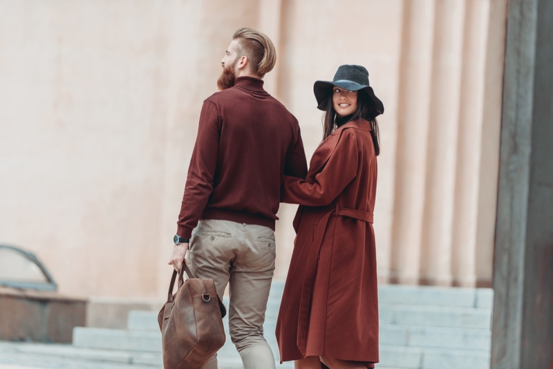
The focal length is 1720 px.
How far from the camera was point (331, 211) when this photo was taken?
328 inches

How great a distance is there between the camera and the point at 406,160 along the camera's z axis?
16.1m

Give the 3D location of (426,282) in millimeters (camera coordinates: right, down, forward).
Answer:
(1377, 902, 15797)

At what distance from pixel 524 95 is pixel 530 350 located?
151 centimetres

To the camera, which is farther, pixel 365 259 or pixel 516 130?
pixel 516 130

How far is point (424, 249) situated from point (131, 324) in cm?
284

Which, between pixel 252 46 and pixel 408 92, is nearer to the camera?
pixel 252 46

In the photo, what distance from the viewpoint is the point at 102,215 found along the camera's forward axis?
63.1 feet

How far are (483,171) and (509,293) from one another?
19.7ft

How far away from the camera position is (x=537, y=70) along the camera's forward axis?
10242mm

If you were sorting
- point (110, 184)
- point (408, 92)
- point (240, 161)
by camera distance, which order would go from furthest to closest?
point (110, 184), point (408, 92), point (240, 161)

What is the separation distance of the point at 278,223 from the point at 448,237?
1.96 metres

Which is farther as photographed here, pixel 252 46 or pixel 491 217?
pixel 491 217

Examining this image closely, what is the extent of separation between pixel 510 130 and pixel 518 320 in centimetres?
113

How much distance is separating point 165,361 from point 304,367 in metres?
1.04

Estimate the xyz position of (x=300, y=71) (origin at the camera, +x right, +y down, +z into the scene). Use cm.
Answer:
(23, -110, 1677)

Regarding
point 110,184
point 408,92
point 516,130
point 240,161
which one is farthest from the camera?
point 110,184

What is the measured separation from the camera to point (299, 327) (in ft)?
27.2

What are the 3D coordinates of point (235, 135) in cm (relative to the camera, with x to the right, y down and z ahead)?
(-19, -22, 791)

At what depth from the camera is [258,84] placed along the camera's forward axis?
27.0ft

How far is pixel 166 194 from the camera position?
1787cm

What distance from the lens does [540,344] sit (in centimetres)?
1023

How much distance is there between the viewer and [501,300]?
1019cm
